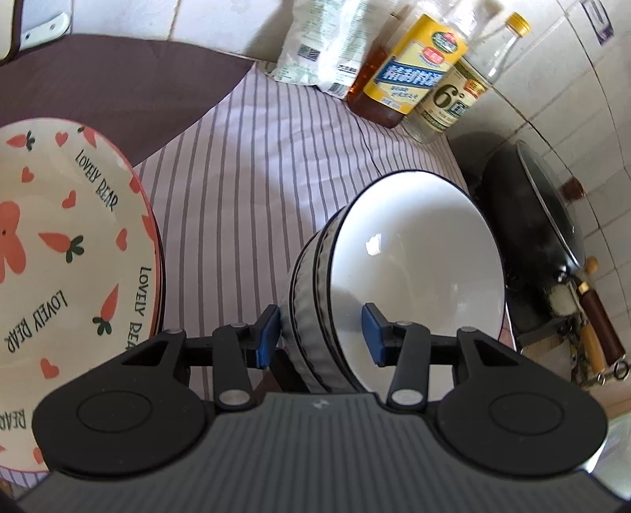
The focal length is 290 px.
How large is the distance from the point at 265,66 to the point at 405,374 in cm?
36.7

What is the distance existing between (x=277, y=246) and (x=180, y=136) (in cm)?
12.5

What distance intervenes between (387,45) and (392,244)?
0.28 m

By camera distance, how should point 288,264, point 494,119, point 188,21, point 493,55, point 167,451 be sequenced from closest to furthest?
point 167,451, point 288,264, point 188,21, point 493,55, point 494,119

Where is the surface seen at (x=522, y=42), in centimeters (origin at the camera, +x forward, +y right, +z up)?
(28.3, 31.3, 31.0)

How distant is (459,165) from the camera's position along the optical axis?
22.06 inches

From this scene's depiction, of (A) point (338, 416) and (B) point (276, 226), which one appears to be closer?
(A) point (338, 416)

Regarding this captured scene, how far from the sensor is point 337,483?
0.04 metres

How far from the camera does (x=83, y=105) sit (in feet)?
0.59

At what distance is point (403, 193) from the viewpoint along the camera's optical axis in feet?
0.52

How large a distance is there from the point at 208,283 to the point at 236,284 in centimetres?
1.9

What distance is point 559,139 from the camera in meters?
0.48

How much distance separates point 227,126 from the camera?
24.5cm

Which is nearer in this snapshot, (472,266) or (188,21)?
(472,266)

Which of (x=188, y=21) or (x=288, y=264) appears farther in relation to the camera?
(x=188, y=21)

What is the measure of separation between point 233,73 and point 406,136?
0.820 ft

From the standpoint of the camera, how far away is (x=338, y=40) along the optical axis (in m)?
0.27

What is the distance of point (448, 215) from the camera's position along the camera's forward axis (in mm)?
162

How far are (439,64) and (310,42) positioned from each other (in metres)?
0.15

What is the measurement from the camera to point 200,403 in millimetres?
56

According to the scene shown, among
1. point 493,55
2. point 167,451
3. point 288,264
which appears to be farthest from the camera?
point 493,55

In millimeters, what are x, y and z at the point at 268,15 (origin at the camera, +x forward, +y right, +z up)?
(267, -59, 272)

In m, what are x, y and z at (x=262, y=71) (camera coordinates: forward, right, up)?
(0.309, -0.068, 0.211)
